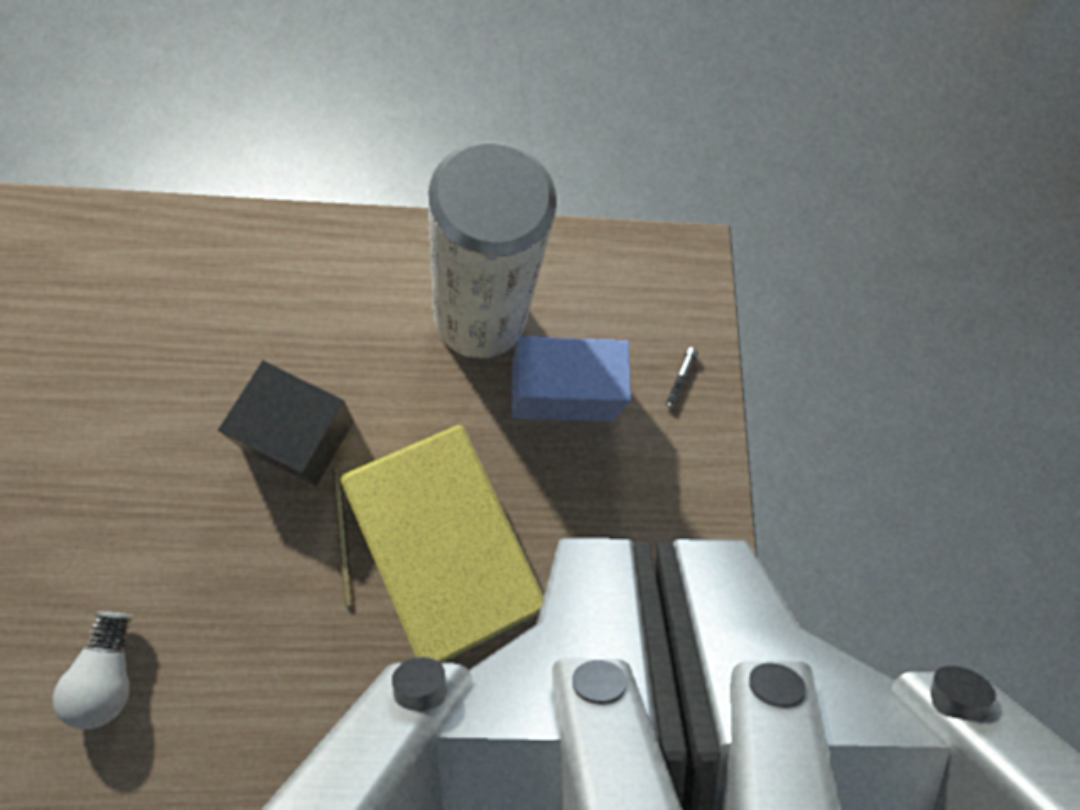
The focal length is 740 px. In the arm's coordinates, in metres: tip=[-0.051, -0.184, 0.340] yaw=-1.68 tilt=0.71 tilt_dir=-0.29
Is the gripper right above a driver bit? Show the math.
Driver bit: at (343, 537)
Spot straight below the gripper: (498, 604)
Error right in the image: about -0.079 m
Error up in the image: about 0.033 m
Image right, in the arm's axes = (cos(yaw), sin(yaw)) = (cos(-1.68), sin(-1.68)) = (-0.109, -0.994)
Image up, in the arm's axes = (-sin(yaw), cos(yaw)) = (0.994, -0.109)
Move = error right * image right + error up * image up = -0.079 * (-0.109, -0.994) + 0.033 * (0.994, -0.109) = (0.041, 0.075) m
New position = tip + move = (-0.051, -0.184) + (0.041, 0.075) = (-0.010, -0.109) m
Distance to move = sqrt(0.041^2 + 0.075^2) = 0.085 m
Lined up (within 0.02 m)? 0.085 >= 0.02, so no
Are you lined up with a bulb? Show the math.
Bulb: at (97, 675)
Spot straight below the gripper: (498, 604)
Error right in the image: about -0.178 m
Error up in the image: about -0.034 m
Image right, in the arm's axes = (cos(yaw), sin(yaw)) = (cos(-1.68), sin(-1.68)) = (-0.109, -0.994)
Image up, in the arm's axes = (-sin(yaw), cos(yaw)) = (0.994, -0.109)
Move = error right * image right + error up * image up = -0.178 * (-0.109, -0.994) + (-0.034) * (0.994, -0.109) = (-0.014, 0.181) m
New position = tip + move = (-0.051, -0.184) + (-0.014, 0.181) = (-0.065, -0.003) m
Distance to move = sqrt((-0.014)^2 + 0.181^2) = 0.182 m
Lined up (within 0.02 m)? 0.182 >= 0.02, so no
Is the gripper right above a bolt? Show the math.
Bolt: at (682, 375)
Spot straight below the gripper: (498, 604)
Error right in the image: about 0.106 m
Error up in the image: about 0.129 m
Image right, in the arm's axes = (cos(yaw), sin(yaw)) = (cos(-1.68), sin(-1.68)) = (-0.109, -0.994)
Image up, in the arm's axes = (-sin(yaw), cos(yaw)) = (0.994, -0.109)
Move = error right * image right + error up * image up = 0.106 * (-0.109, -0.994) + 0.129 * (0.994, -0.109) = (0.117, -0.119) m
New position = tip + move = (-0.051, -0.184) + (0.117, -0.119) = (0.066, -0.303) m
Distance to move = sqrt(0.117^2 + (-0.119)^2) = 0.167 m
Lined up (within 0.02 m)? 0.167 >= 0.02, so no
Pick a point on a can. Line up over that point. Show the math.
Can: at (486, 243)
Spot straight below the gripper: (498, 604)
Error right in the image: about -0.014 m
Error up in the image: about 0.137 m
Image right, in the arm's axes = (cos(yaw), sin(yaw)) = (cos(-1.68), sin(-1.68)) = (-0.109, -0.994)
Image up, in the arm's axes = (-sin(yaw), cos(yaw)) = (0.994, -0.109)
Move = error right * image right + error up * image up = -0.014 * (-0.109, -0.994) + 0.137 * (0.994, -0.109) = (0.138, -0.001) m
New position = tip + move = (-0.051, -0.184) + (0.138, -0.001) = (0.087, -0.185) m
Distance to move = sqrt(0.138^2 + (-0.001)^2) = 0.138 m
Already lined up (within 0.02 m)? 0.138 >= 0.02, so no
